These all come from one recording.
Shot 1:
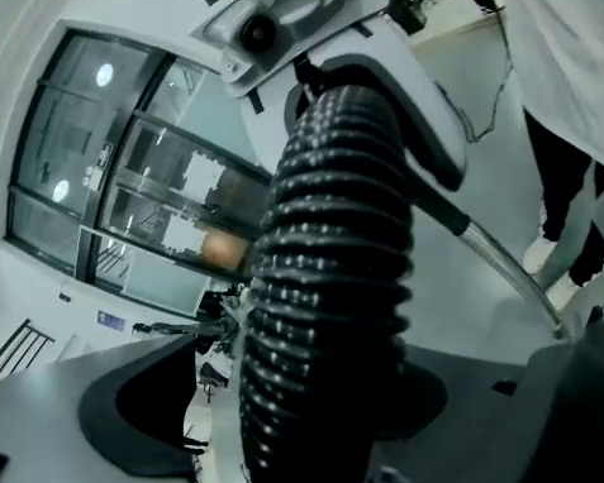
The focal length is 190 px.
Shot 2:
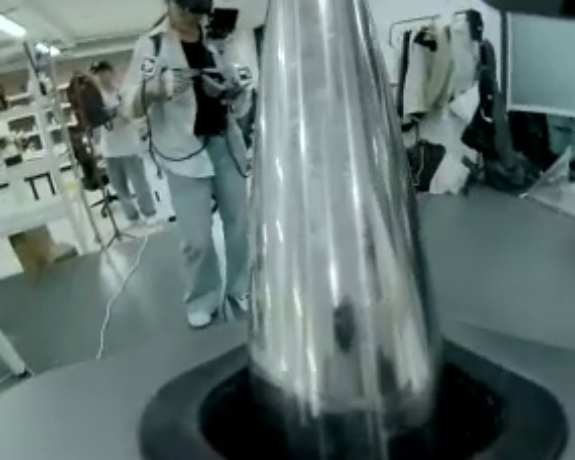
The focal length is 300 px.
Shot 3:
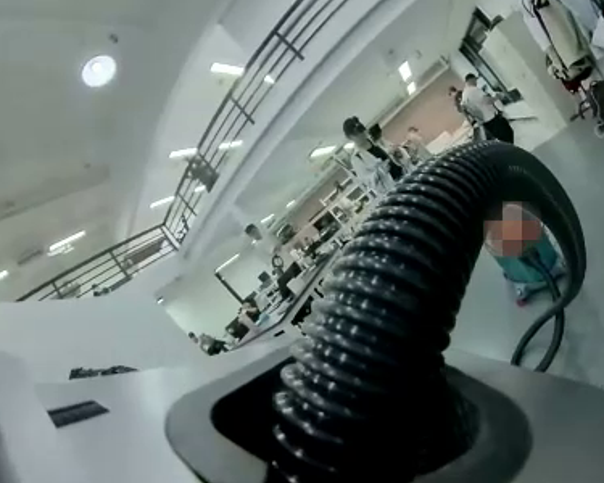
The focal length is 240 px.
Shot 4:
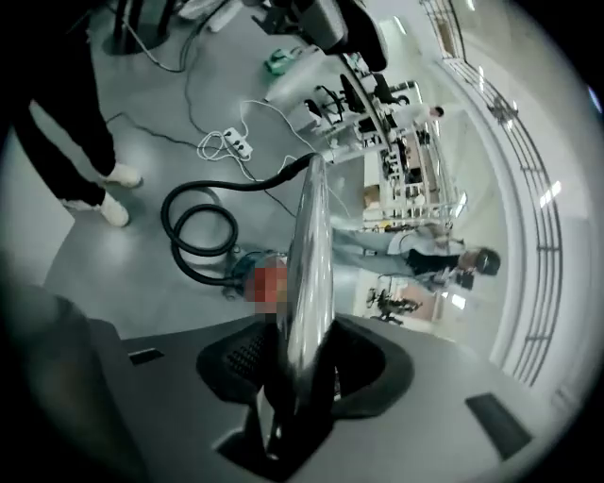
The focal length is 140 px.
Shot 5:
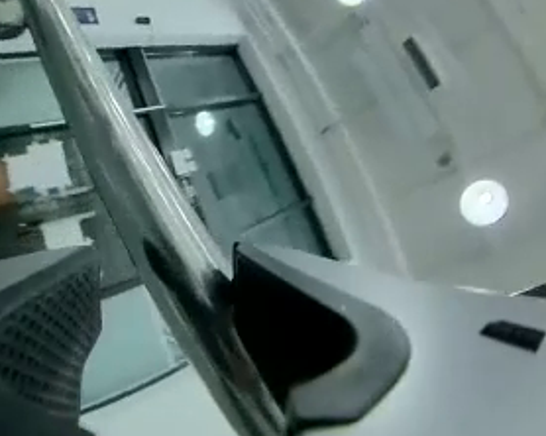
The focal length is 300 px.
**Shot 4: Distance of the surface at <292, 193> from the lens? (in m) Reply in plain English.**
The depth at the surface at <292, 193> is 1.3 m.

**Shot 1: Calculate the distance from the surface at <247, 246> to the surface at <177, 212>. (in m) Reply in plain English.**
Taking depth into account, the surface at <247, 246> and the surface at <177, 212> are 1.2 m apart.

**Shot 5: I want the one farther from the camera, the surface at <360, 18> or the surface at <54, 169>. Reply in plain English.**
Depth comparison of the surface at <360, 18> and the surface at <54, 169>: the farther is the surface at <360, 18>.

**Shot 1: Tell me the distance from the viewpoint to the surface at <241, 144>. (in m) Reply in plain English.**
Looking through the camera, the surface at <241, 144> is about 2.5 m away.

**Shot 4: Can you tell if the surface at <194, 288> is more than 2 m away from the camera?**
Nope

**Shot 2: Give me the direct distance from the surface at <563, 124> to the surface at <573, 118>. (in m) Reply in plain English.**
The estimated distance from the surface at <573, 118> to the surface at <563, 124> is 0.2 m.

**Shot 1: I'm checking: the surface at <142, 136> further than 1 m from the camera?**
Yep

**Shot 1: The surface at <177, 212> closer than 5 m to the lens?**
Yep

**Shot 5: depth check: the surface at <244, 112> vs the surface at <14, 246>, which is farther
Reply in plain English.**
Between the surface at <14, 246> and the surface at <244, 112>, the one that lies farther from the camera is the surface at <244, 112>.

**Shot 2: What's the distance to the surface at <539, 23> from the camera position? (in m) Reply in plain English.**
In camera coordinates, the surface at <539, 23> has a depth of 1.7 m.

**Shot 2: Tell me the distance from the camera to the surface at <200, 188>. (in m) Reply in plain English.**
The surface at <200, 188> has a depth from the camera of 1.3 m.

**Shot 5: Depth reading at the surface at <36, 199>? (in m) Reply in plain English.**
Looking through the camera, the surface at <36, 199> is about 2.3 m away.

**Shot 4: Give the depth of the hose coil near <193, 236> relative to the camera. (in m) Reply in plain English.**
The range from the camera to the hose coil near <193, 236> is 0.7 m.

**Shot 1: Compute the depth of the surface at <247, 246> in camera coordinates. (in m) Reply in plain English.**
Seen from the camera, the surface at <247, 246> lies at a depth of 3.0 m.

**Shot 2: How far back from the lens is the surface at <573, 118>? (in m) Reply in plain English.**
The surface at <573, 118> lies at roughly 2.0 m from the camera.

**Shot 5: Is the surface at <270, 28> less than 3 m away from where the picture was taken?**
Nope

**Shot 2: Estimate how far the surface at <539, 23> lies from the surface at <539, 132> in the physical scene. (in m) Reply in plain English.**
The actual distance between the surface at <539, 132> and the surface at <539, 23> is close to 1.2 m.

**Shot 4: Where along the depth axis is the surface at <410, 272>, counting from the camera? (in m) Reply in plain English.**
From where the picture was taken, the surface at <410, 272> is about 1.0 m away.

